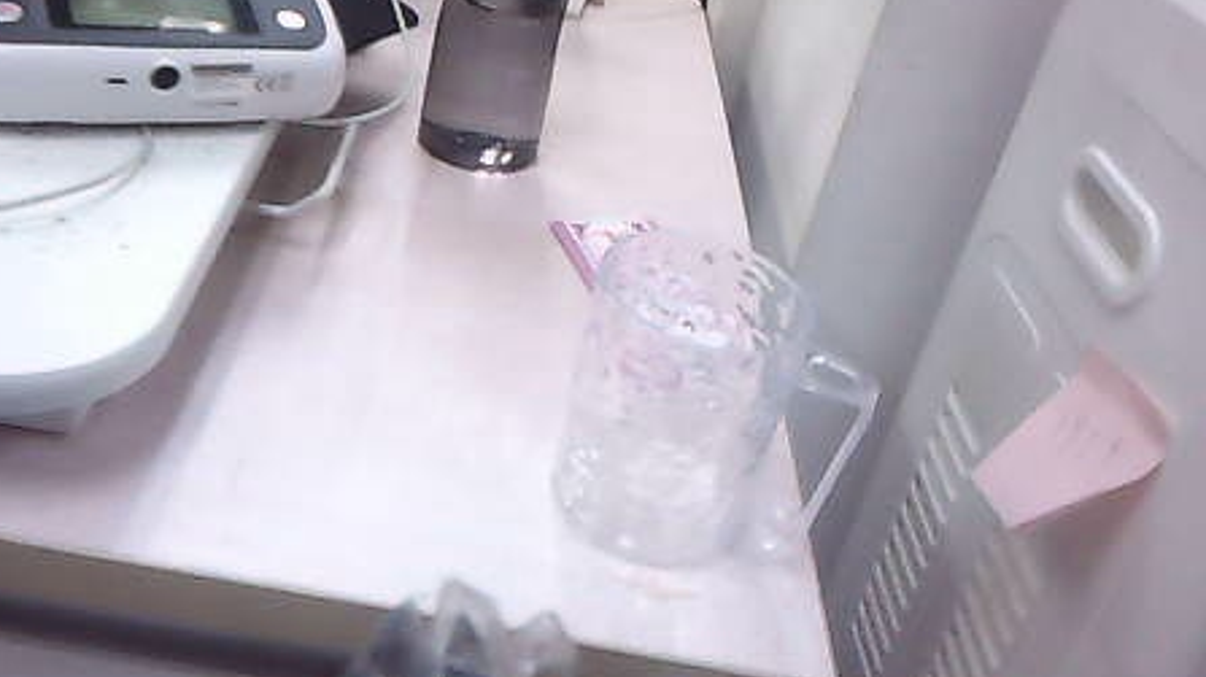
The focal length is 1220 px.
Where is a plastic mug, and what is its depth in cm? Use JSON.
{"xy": [694, 357], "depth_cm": 41.1}
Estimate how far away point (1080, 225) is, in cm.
53.0
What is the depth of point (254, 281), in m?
0.556
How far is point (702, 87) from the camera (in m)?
0.885
